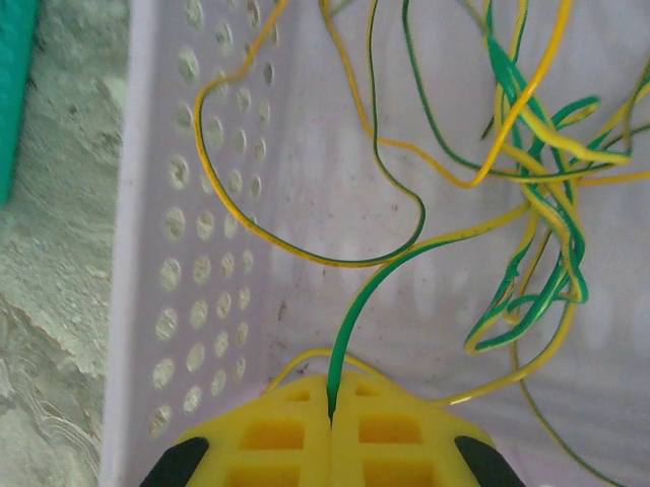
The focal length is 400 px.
the lilac basket at (203,254) distance along gripper axis (cm): 4
alignment offset from the gripper's centerline to the lilac basket at (203,254) (cm; use signs: + is right and down): [-4, -1]
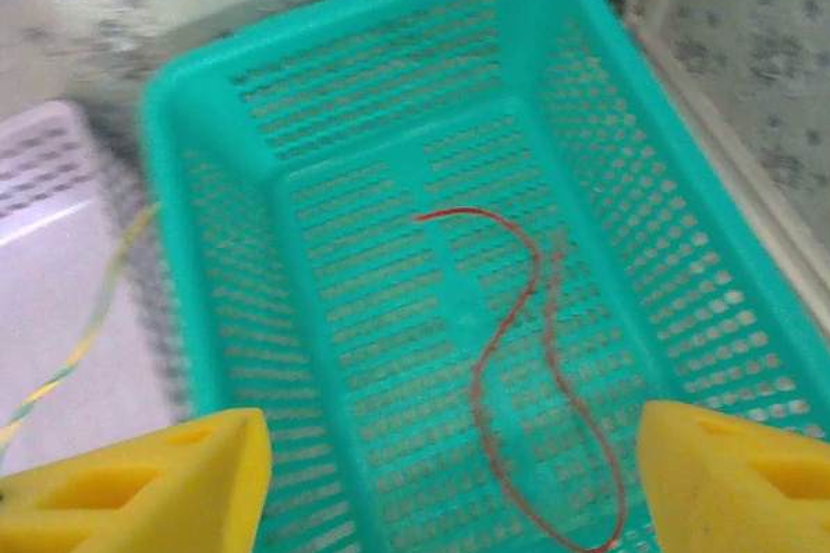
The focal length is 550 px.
the teal basket at (355,18) distance along gripper axis (cm): 27
alignment offset from the gripper's centerline to the teal basket at (355,18) (cm; positive means right and down): [-5, -5]
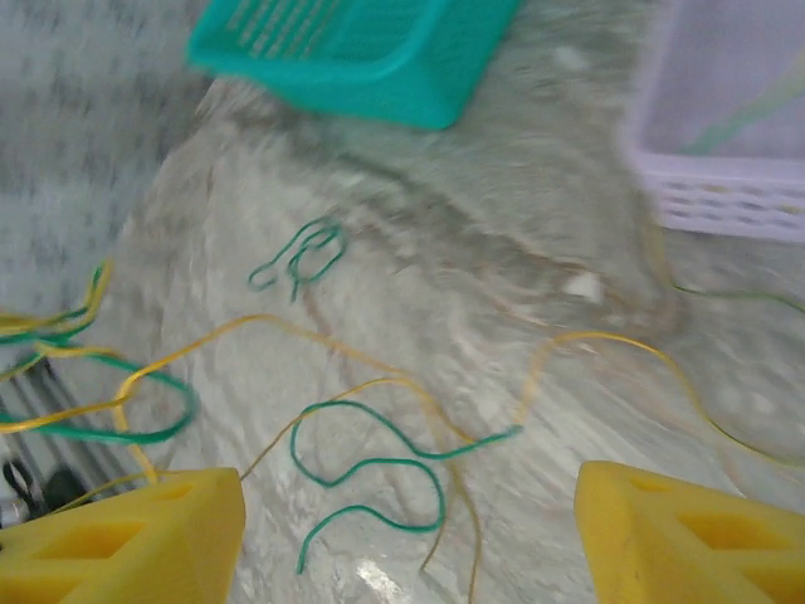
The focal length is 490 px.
the lilac basket at (723,206) distance along gripper axis (cm): 16
alignment offset from the gripper's centerline to the lilac basket at (723,206) (cm; positive means right and down): [+15, -1]
